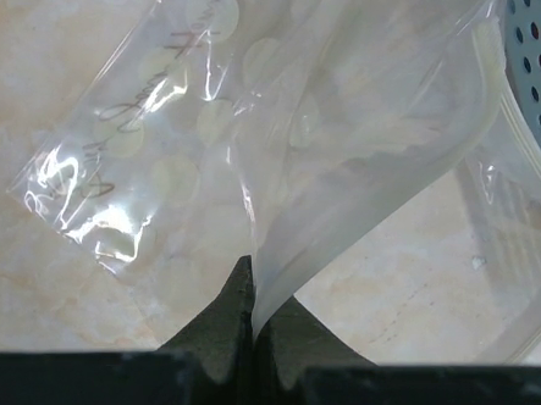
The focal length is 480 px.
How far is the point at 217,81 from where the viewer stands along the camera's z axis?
262mm

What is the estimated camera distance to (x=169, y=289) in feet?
0.934

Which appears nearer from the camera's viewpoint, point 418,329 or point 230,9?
point 230,9

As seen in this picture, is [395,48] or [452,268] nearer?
[395,48]

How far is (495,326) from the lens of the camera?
28.5 centimetres

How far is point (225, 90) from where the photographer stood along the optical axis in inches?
10.38

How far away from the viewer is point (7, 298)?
0.288 m

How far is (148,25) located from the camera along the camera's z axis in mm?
256

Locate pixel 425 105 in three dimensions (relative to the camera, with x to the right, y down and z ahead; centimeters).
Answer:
(8.4, -5.3, 26.2)

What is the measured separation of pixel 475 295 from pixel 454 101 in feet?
0.373

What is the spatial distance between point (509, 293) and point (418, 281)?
5.4 cm

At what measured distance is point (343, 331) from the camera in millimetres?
288

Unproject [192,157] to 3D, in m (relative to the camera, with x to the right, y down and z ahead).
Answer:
(-0.044, -0.025, 0.269)

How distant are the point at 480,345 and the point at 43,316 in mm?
268

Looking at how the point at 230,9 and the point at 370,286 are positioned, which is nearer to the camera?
the point at 230,9

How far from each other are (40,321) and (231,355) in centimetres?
25.8

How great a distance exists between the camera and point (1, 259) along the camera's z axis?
28.3 centimetres

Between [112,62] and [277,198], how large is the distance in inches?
4.64

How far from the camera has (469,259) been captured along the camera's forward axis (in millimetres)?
278

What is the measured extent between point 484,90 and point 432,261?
0.098 meters

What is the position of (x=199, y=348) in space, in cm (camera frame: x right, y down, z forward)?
(-1.2, 2.6, 8.3)
